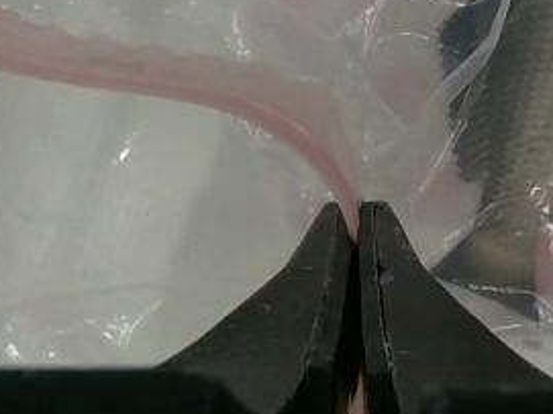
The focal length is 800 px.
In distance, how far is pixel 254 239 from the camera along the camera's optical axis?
341mm

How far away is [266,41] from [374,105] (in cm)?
5.6

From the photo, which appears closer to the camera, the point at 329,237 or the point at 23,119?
the point at 329,237

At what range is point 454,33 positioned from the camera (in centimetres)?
31.7

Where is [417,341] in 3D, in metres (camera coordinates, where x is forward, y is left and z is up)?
(0.085, -0.015, -0.014)

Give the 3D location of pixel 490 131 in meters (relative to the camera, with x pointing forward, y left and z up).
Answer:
(0.307, -0.084, 0.029)

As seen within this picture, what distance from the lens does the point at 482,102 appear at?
0.309 metres

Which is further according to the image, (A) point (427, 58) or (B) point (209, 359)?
(A) point (427, 58)

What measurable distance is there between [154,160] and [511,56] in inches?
6.29

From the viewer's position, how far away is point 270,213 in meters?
0.340

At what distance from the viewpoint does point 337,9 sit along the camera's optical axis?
0.336 m

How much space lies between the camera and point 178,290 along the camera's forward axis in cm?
34.9

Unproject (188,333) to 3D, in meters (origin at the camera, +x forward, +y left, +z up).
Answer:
(0.343, 0.035, -0.051)

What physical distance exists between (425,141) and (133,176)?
0.129 m

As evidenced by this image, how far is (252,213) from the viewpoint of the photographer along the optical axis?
1.126ft

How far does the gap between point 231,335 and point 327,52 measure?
0.259 meters

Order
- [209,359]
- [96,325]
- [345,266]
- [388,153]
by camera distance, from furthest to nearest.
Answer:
[96,325] > [388,153] > [345,266] > [209,359]

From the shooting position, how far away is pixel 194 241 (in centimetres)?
35.0

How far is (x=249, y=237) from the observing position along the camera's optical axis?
0.342 meters

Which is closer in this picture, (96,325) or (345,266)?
(345,266)

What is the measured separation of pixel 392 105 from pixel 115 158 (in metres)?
0.126

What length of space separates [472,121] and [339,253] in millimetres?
210

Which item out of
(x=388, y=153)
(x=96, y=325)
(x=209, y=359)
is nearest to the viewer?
(x=209, y=359)
